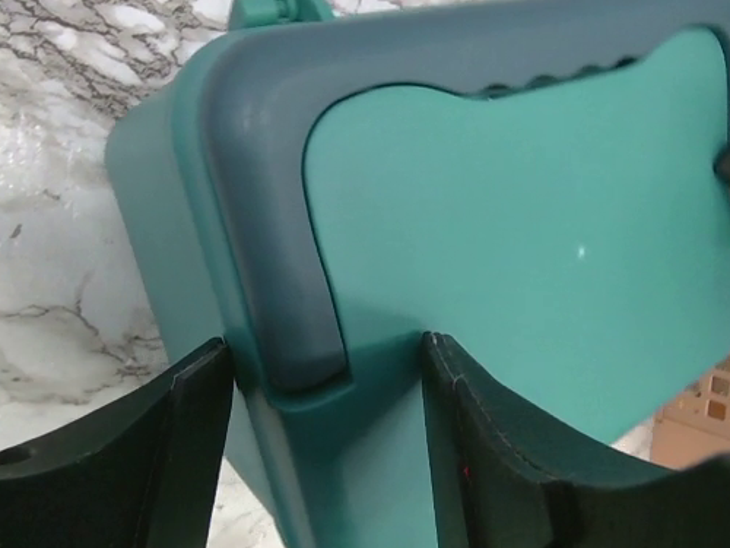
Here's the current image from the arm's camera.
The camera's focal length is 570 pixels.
What's the z-distance of point (489, 9) from the camera?
A: 7.1 cm
B: 14.9 cm
C: 3.4 cm
B: 14.9 cm
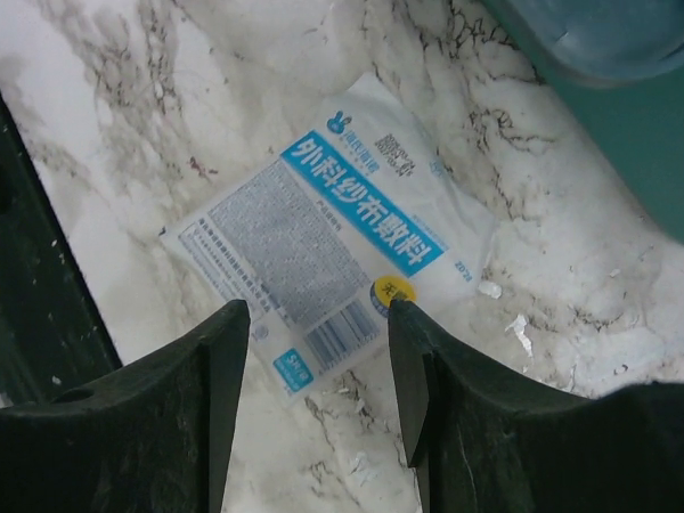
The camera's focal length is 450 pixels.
What's the z-distance of point (5, 54) from the camera?
A: 35.4 cm
B: 20.6 cm
B: 20.6 cm
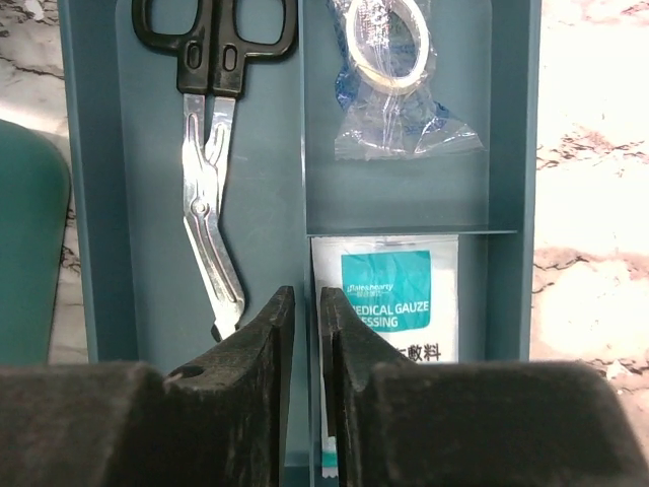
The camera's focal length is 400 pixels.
What's the z-distance of point (585, 305) from the camera?
A: 7.3 cm
B: 25.1 cm
C: 11.0 cm
D: 16.6 cm
D: 16.6 cm
